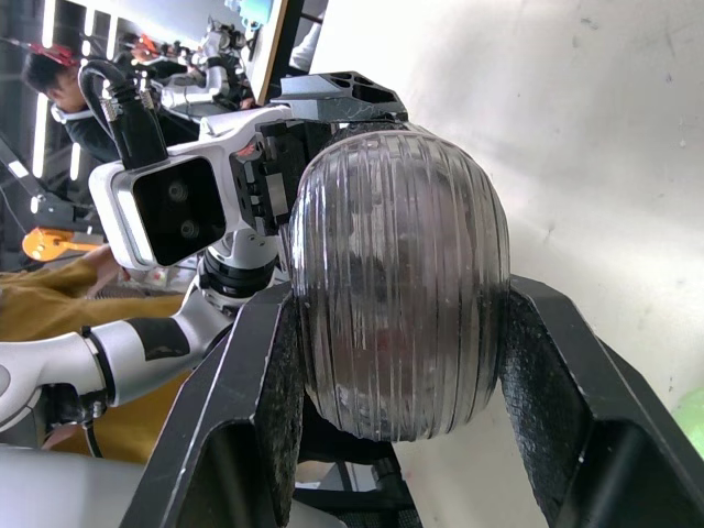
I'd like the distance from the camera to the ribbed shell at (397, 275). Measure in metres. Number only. 0.077
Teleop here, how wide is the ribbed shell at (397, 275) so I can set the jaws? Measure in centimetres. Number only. 4.2
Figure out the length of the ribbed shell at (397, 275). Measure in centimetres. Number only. 6.4
